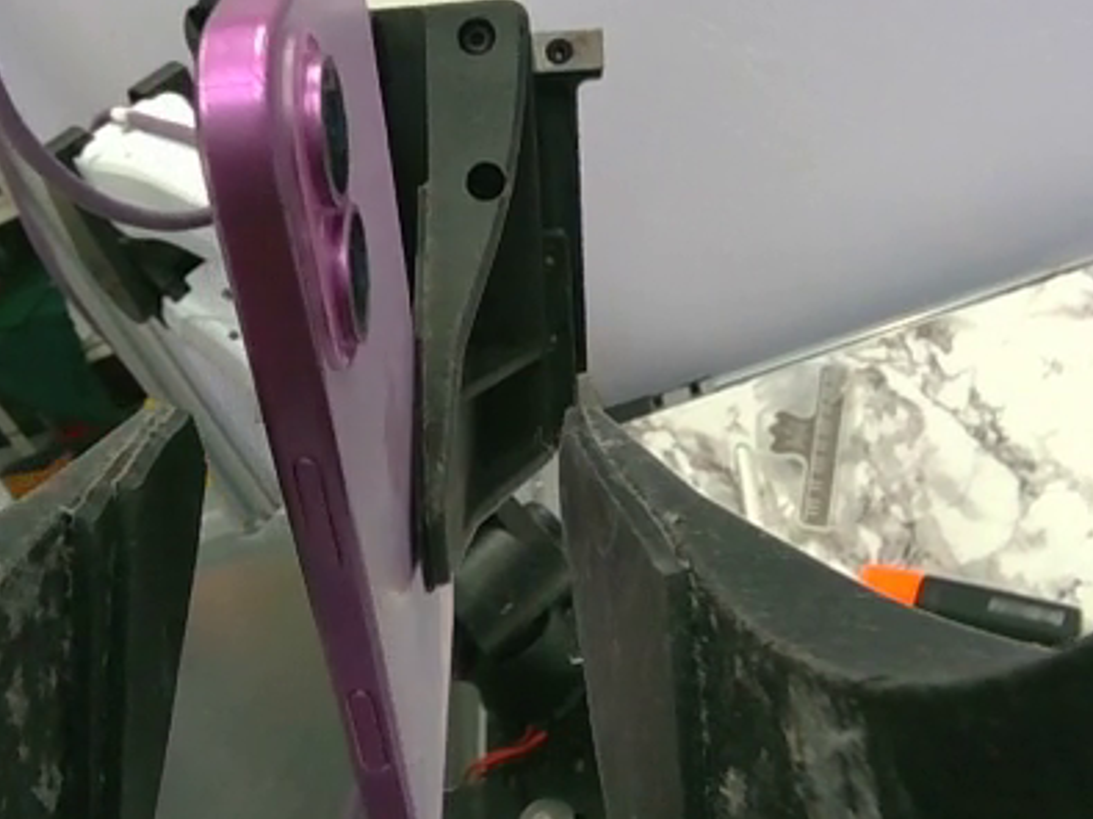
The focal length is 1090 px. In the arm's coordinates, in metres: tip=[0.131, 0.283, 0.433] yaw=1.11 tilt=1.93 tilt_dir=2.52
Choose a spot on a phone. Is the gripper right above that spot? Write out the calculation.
Phone: at (294, 156)
Where the gripper would land: (375, 432)
Gap right in the image: about 0.016 m, ignoring height (the point only appears left of the landing spot because of the viewpoint)
Gap up in the image: about -0.027 m, ignoring height (the point only appears above the landing spot because of the viewpoint)
Image right, in the arm's axes = (cos(yaw), sin(yaw)) = (cos(1.11), sin(1.11)) = (0.445, 0.896)
Image up, in the arm's axes = (-sin(yaw), cos(yaw)) = (-0.896, 0.445)
Move = gap right * image right + gap up * image up = 0.016 * (0.445, 0.896) + (-0.027) * (-0.896, 0.445) = (0.031, 0.002) m
Target = tip + move = (0.131, 0.283) + (0.031, 0.002) = (0.162, 0.285) m
Length of the move = sqrt(0.031^2 + 0.002^2) = 0.031 m
Lined up (within 0.02 m)? 0.031 >= 0.02, so no
